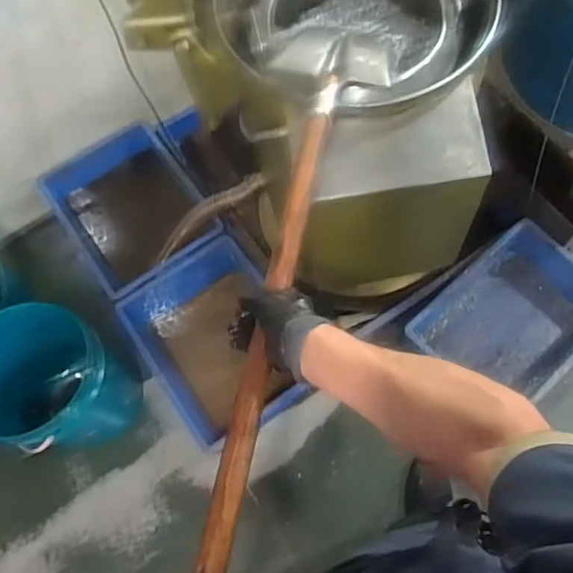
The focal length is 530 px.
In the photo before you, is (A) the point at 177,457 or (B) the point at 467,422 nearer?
(B) the point at 467,422

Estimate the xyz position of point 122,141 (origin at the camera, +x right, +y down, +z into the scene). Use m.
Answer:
(-0.472, -0.428, 1.671)

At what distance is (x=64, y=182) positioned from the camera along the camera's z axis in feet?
5.399

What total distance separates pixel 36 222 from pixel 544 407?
1.553m

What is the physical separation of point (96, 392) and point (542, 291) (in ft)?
3.979

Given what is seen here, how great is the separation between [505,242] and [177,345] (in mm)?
966

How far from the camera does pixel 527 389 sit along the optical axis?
1355 mm

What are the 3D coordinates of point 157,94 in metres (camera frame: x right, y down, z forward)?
(-0.383, -0.591, 1.728)

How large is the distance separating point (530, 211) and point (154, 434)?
1170 mm

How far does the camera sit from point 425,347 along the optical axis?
136.1 cm

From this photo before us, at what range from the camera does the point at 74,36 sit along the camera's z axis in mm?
1325

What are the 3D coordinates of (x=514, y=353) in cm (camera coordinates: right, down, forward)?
(62.5, 18.3, 138.1)

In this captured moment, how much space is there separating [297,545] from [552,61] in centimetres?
127.2

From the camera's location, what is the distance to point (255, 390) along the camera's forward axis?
0.606 meters

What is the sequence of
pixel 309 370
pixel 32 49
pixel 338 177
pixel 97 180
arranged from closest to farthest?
pixel 309 370
pixel 338 177
pixel 32 49
pixel 97 180

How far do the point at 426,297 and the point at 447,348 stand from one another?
6.45 inches

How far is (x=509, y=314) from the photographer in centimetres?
141.7

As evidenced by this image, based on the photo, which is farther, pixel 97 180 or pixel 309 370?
pixel 97 180

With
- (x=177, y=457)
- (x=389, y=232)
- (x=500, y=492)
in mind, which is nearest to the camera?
(x=500, y=492)

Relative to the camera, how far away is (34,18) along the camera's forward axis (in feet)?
4.135

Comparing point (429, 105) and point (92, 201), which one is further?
point (92, 201)

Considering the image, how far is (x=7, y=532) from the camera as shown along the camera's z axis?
141.8 centimetres

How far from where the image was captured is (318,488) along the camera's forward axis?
1329 millimetres
